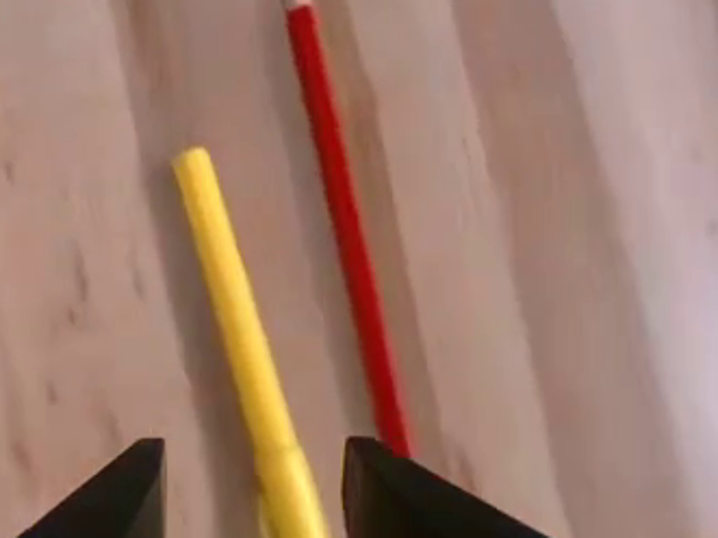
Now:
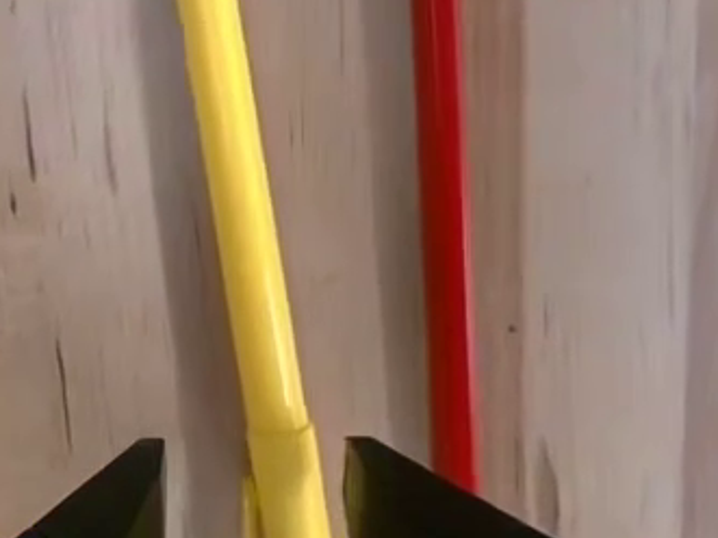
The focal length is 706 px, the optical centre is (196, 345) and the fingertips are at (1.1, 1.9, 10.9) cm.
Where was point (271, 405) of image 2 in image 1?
[270, 431]
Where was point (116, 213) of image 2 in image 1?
[144, 314]
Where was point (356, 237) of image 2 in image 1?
[310, 317]
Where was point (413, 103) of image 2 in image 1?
[332, 230]
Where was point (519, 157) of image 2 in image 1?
[403, 254]
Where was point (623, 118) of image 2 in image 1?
[459, 221]
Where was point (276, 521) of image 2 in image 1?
[285, 523]
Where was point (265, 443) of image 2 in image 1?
[269, 461]
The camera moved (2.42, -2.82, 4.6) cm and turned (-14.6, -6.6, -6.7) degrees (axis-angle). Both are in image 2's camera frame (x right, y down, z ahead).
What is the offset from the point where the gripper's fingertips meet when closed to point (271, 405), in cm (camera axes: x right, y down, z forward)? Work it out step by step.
In image 1: (270, 431)
Lens distortion: small
Corrected for the turn = (270, 431) rotated by (14.6, 6.6, 6.7) degrees = (354, 263)
Shift in y = 263 − 405 = -142 px
Pixels from centre = 263 − 345 = -82 px
Depth = (focal length × move down − pixels from centre × move ahead) / shift = (706 × (-2.82) − (-82) × 4.6) / (-142) = (-1990.92 − (-377.2)) / (-142) = -1613.72 / (-142) = 11.4 cm
Right of the camera = (x − centre x) × depth / focal length = (271 − 196) × 11.4 / 706 = 1.2 cm
Down from the camera = (y − centre y) × depth / focal length = (405 − 345) × 11.4 / 706 = 1.0 cm
From the fingertips = (right, down, depth) − fingertips = (1.2, 1.0, 11.4) − (1.1, 1.9, 10.9) = (0.1, -0.9, 0.5) cm
Between the fingers? maybe
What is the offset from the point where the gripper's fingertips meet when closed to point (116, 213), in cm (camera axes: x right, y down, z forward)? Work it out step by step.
In image 1: (144, 314)
Lens distortion: small
Corrected for the turn = (144, 314) rotated by (14.6, 6.6, 6.7) degrees = (240, 127)
Shift in x = 240 − 116 = 124 px
Pixels from centre = 240 − 196 = 44 px
Depth = (focal length × move right − pixels from centre × move ahead) / shift = (706 × 2.42 − 44 × 4.6) / 124 = (1708.52 − 202.4) / 124 = 1506.12 / 124 = 12.1 cm
Right of the camera = (x − centre x) × depth / focal length = (116 − 196) × 12.1 / 706 = -1.4 cm
Down from the camera = (y − centre y) × depth / focal length = (213 − 345) × 12.1 / 706 = -2.3 cm
From the fingertips = (right, down, depth) − fingertips = (-1.4, -2.3, 12.1) − (1.1, 1.9, 10.9) = (-2.5, -4.2, 1.2) cm
Between the fingers? no
